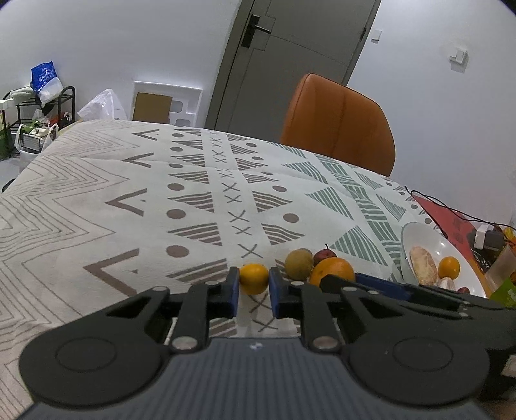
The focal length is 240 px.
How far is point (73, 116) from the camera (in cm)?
122.1
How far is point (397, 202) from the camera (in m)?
0.426
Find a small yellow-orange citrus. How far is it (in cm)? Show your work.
Position in the image: (253, 278)
Edge pixels: (254, 263), (254, 295)
Apparent size = 295 - 263 = 32 px
Actual size ≈ 2.0 cm
Distance from the camera = focal length * actual size / apparent size = 240 * 2.0 / 32 = 15.0 cm
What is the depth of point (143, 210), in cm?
21.0
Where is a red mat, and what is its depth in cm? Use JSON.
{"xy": [444, 216], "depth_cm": 53.0}
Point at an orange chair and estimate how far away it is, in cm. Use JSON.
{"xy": [338, 123], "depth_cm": 71.5}
